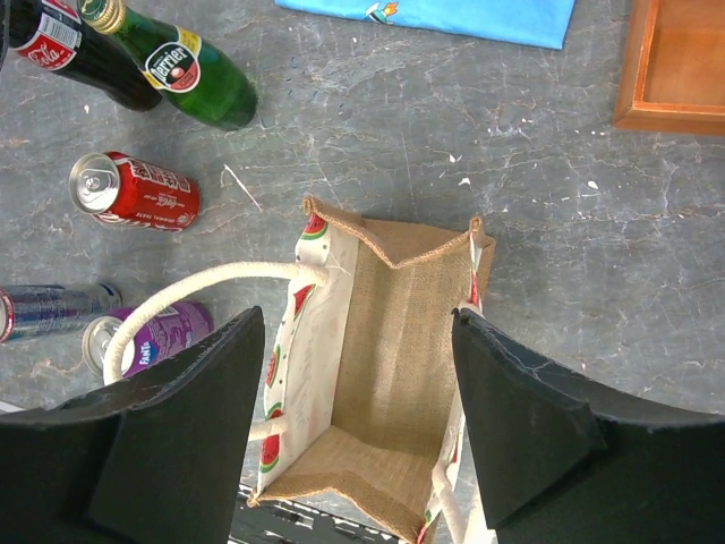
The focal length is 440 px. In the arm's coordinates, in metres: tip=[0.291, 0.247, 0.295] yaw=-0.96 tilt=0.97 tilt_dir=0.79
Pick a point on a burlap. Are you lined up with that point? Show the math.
Burlap: pixel (376, 456)
Spot straight below the gripper: (434, 307)
Offset right in the image ≈ -0.041 m
Offset up in the image ≈ -0.118 m
Image right, in the arm's axes = (cos(yaw), sin(yaw)) = (cos(-0.96), sin(-0.96)) = (0.574, -0.819)
Image up, in the arm's axes = (-sin(yaw), cos(yaw)) = (0.819, 0.574)
Move = offset right × image right + offset up × image up = -0.041 × (0.574, -0.819) + (-0.118) × (0.819, 0.574) = (-0.120, -0.034) m
New position = tip + move = (0.291, 0.247) + (-0.120, -0.034) = (0.171, 0.213) m
Length of the move = √((-0.120)² + (-0.034)²) = 0.125 m
Lined up (within 0.02 m)? 0.125 ≥ 0.02, so no
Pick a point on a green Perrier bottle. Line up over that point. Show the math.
Green Perrier bottle: pixel (185, 67)
Spot straight below the gripper: (434, 307)
Offset right in the image ≈ -0.189 m
Offset up in the image ≈ 0.197 m
Image right, in the arm's axes = (cos(yaw), sin(yaw)) = (cos(-0.96), sin(-0.96)) = (0.574, -0.819)
Image up, in the arm's axes = (-sin(yaw), cos(yaw)) = (0.819, 0.574)
Move = offset right × image right + offset up × image up = -0.189 × (0.574, -0.819) + 0.197 × (0.819, 0.574) = (0.053, 0.268) m
New position = tip + move = (0.291, 0.247) + (0.053, 0.268) = (0.344, 0.515) m
Length of the move = √(0.053² + 0.268²) = 0.273 m
Already lined up (within 0.02 m)? 0.273 ≥ 0.02, so no
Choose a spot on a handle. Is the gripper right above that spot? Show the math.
Handle: pixel (232, 271)
Spot straight below the gripper: (434, 307)
Offset right in the image ≈ -0.111 m
Offset up in the image ≈ 0.025 m
Image right, in the arm's axes = (cos(yaw), sin(yaw)) = (cos(-0.96), sin(-0.96)) = (0.574, -0.819)
Image up, in the arm's axes = (-sin(yaw), cos(yaw)) = (0.819, 0.574)
Move = offset right × image right + offset up × image up = -0.111 × (0.574, -0.819) + 0.025 × (0.819, 0.574) = (-0.043, 0.105) m
New position = tip + move = (0.291, 0.247) + (-0.043, 0.105) = (0.248, 0.352) m
Length of the move = √((-0.043)² + 0.105²) = 0.113 m
Lined up (within 0.02 m)? 0.113 ≥ 0.02, so no
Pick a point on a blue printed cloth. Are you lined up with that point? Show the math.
Blue printed cloth: pixel (519, 22)
Spot straight below the gripper: (434, 307)
Offset right in the image ≈ 0.080 m
Offset up in the image ≈ 0.256 m
Image right, in the arm's axes = (cos(yaw), sin(yaw)) = (cos(-0.96), sin(-0.96)) = (0.574, -0.819)
Image up, in the arm's axes = (-sin(yaw), cos(yaw)) = (0.819, 0.574)
Move = offset right × image right + offset up × image up = 0.080 × (0.574, -0.819) + 0.256 × (0.819, 0.574) = (0.256, 0.081) m
New position = tip + move = (0.291, 0.247) + (0.256, 0.081) = (0.547, 0.328) m
Length of the move = √(0.256² + 0.081²) = 0.269 m
Lined up (within 0.02 m)? 0.269 ≥ 0.02, so no
